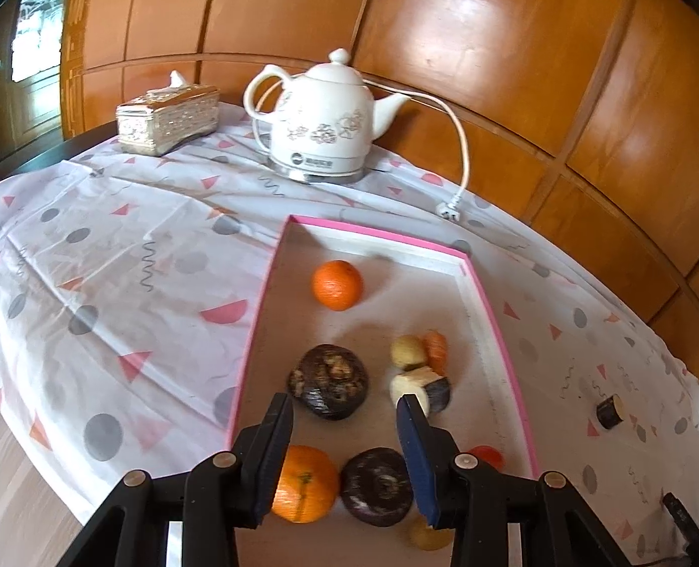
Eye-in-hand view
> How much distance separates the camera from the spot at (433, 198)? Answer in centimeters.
Its depth is about 47.4 cm.
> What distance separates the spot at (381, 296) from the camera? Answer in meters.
Approximately 0.270 m.
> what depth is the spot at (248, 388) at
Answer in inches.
6.9 in.
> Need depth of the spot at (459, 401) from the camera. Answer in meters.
That's 0.208 m.
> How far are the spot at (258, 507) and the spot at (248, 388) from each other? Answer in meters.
roughly 0.128 m
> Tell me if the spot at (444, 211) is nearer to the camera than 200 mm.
no
